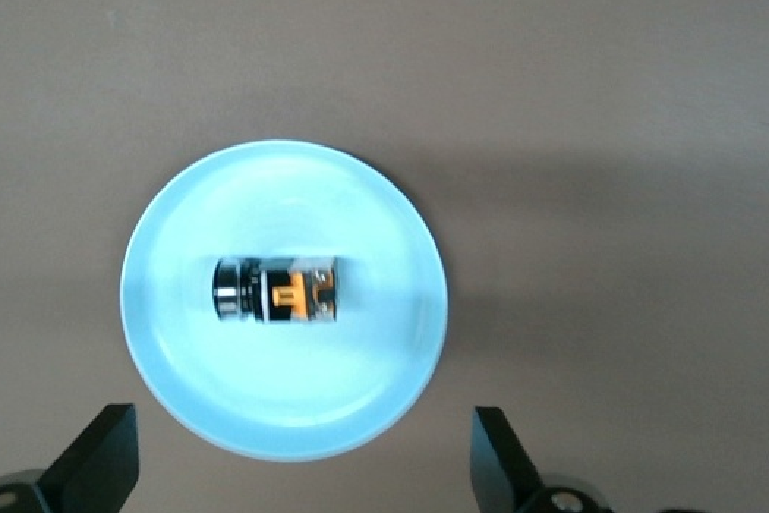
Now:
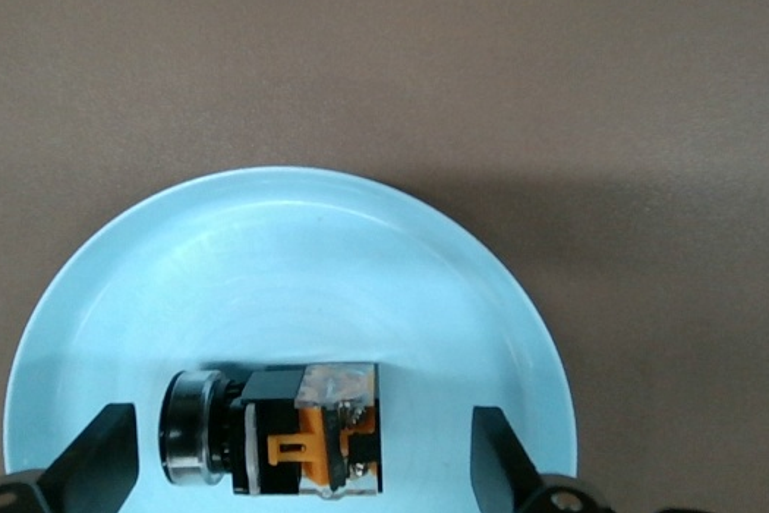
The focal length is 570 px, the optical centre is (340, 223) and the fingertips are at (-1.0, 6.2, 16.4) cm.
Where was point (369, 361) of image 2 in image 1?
[332, 255]
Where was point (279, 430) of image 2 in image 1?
[280, 285]
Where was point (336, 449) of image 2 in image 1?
[311, 297]
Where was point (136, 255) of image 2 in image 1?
[193, 193]
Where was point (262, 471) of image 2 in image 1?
[270, 309]
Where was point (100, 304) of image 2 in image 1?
[171, 222]
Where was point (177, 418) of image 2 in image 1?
[222, 282]
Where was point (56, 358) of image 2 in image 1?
[148, 253]
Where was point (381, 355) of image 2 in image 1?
[339, 251]
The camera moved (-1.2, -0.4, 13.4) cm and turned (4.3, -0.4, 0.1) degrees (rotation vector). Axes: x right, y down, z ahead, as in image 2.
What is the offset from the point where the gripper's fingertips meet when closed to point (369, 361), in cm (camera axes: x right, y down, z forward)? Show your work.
Same point in image 1: (332, 255)
Lens distortion: small
With the camera's turn undone = (332, 255) rotated by (-4.3, 0.4, -0.1) degrees = (336, 298)
Disparity in y = 298 - 361 = -63 px
Pixels from centre = 298 - 223 = 75 px
Depth = (focal length · move down - pixels from centre · move ahead) / disparity = (570 · (-0.4) - 75 · 13.4) / (-63) = (-228 - 1005) / (-63) = -1233 / (-63) = 19.6 cm
Right of the camera = (x - centre x) · depth / focal length = (369 - 340) · 19.6 / 570 = 1.0 cm
Down from the camera = (y - centre y) · depth / focal length = (361 - 223) · 19.6 / 570 = 4.7 cm
From the fingertips = (right, down, depth) - fingertips = (1.0, 4.7, 19.6) - (-1.0, 6.2, 16.4) = (2.0, -1.5, 3.2) cm
Between the fingers? no
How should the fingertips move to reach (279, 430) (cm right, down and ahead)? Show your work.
Same point in image 1: (280, 285)
Lens distortion: small
With the camera's turn undone = (280, 285) rotated by (-4.3, 0.4, -0.1) degrees = (284, 329)
Disparity in y = 329 - 430 = -101 px
Pixels from centre = 329 - 223 = 106 px
Depth = (focal length · move down - pixels from centre · move ahead) / disparity = (570 · (-0.4) - 106 · 13.4) / (-101) = (-228 - 1420.4) / (-101) = -1648.4 / (-101) = 16.3 cm
Right of the camera = (x - centre x) · depth / focal length = (279 - 340) · 16.3 / 570 = -1.7 cm
Down from the camera = (y - centre y) · depth / focal length = (430 - 223) · 16.3 / 570 = 5.9 cm
From the fingertips = (right, down, depth) - fingertips = (-1.7, 5.9, 16.3) - (-1.0, 6.2, 16.4) = (-0.7, -0.3, -0.1) cm
Between the fingers? yes
